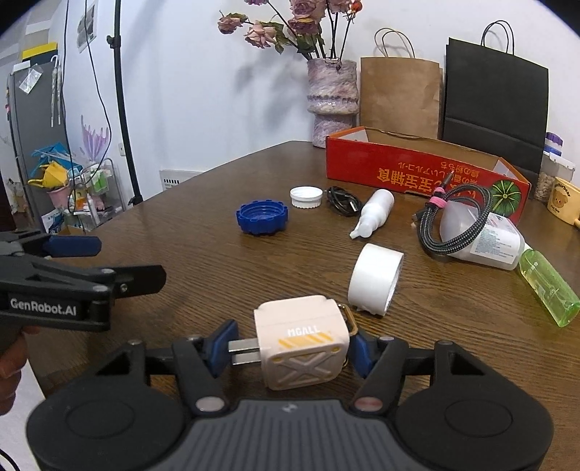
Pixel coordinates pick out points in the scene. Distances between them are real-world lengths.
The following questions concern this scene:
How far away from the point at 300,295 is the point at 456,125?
0.546 m

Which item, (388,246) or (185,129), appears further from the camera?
(185,129)

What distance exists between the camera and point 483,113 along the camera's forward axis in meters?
0.408

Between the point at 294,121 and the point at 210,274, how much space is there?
0.706 meters

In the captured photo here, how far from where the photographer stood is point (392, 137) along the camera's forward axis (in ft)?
1.752

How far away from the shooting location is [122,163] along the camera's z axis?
1.351 metres

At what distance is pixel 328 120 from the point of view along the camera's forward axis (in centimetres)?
60.8

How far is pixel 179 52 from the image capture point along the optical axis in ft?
2.584

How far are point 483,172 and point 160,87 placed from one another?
1.261 m

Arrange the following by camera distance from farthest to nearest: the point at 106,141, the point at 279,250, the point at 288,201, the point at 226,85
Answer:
the point at 106,141
the point at 226,85
the point at 288,201
the point at 279,250

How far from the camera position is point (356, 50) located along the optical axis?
0.552 metres

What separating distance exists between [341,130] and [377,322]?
0.585 metres

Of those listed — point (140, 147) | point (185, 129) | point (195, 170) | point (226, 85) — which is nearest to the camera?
point (226, 85)

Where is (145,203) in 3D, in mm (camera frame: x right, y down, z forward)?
(-241, -98, 393)

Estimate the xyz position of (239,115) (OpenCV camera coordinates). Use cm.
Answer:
(-18.2, -52.1, 84.2)

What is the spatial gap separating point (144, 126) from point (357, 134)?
1144 millimetres

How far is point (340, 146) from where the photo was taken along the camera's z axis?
38.8 cm

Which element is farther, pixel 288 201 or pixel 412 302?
pixel 288 201

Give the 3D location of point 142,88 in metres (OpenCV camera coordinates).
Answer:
(-0.732, -0.858, 0.975)

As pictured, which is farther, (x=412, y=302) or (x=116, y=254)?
(x=116, y=254)

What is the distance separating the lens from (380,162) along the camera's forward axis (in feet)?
1.223

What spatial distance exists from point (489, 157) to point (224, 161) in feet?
2.946

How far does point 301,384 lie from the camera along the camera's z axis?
12.3 centimetres
